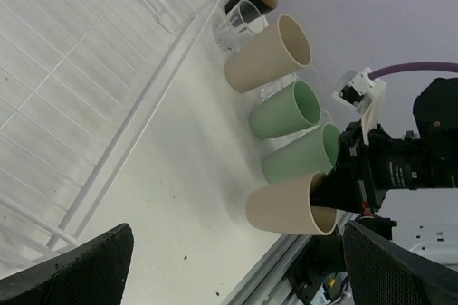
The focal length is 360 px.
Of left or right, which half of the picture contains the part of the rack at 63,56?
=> left
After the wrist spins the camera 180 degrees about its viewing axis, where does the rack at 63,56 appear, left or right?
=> right
